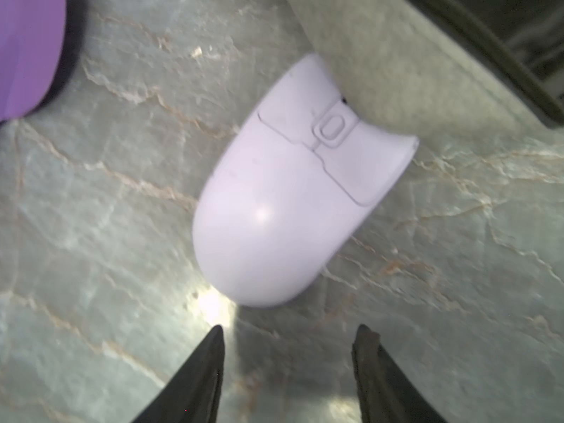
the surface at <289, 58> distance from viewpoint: 5 inches
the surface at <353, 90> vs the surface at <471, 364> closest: the surface at <353, 90>
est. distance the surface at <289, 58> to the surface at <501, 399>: 7 inches
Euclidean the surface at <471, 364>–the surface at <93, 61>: 9 inches
